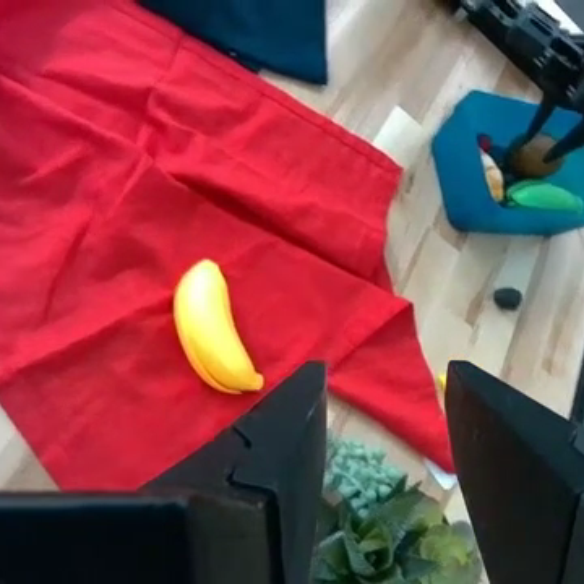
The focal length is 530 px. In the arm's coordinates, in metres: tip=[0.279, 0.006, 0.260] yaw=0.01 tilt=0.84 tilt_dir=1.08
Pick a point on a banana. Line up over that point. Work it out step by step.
Banana: pixel (211, 346)
Where the gripper would land: (161, 461)
Error right in the picture ≈ 0.019 m
Error up in the picture ≈ 0.072 m
Picture right, in the arm's axes = (cos(yaw), sin(yaw)) = (cos(0.01), sin(0.01)) = (1.000, 0.010)
Picture up, in the arm's axes = (-sin(yaw), cos(yaw)) = (-0.010, 1.000)
Move = error right * picture right + error up * picture up = 0.019 * (1.000, 0.010) + 0.072 * (-0.010, 1.000) = (0.018, 0.072) m
Goal = tip + move = (0.279, 0.006) + (0.018, 0.072) = (0.297, 0.078) m
Distance to move = sqrt(0.018^2 + 0.072^2) = 0.074 m
Lined up before moving (within 0.02 m)? 0.074 >= 0.02, so no
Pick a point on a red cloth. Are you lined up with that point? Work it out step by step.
Red cloth: pixel (96, 159)
Where the gripper would land: (161, 461)
Error right in the picture ≈ -0.070 m
Error up in the picture ≈ 0.199 m
Picture right, in the arm's axes = (cos(yaw), sin(yaw)) = (cos(0.01), sin(0.01)) = (1.000, 0.010)
Picture up, in the arm's axes = (-sin(yaw), cos(yaw)) = (-0.010, 1.000)
Move = error right * picture right + error up * picture up = -0.070 * (1.000, 0.010) + 0.199 * (-0.010, 1.000) = (-0.072, 0.198) m
Goal = tip + move = (0.279, 0.006) + (-0.072, 0.198) = (0.207, 0.204) m
Distance to move = sqrt((-0.072)^2 + 0.198^2) = 0.211 m
Lined up (within 0.02 m)? 0.211 >= 0.02, so no
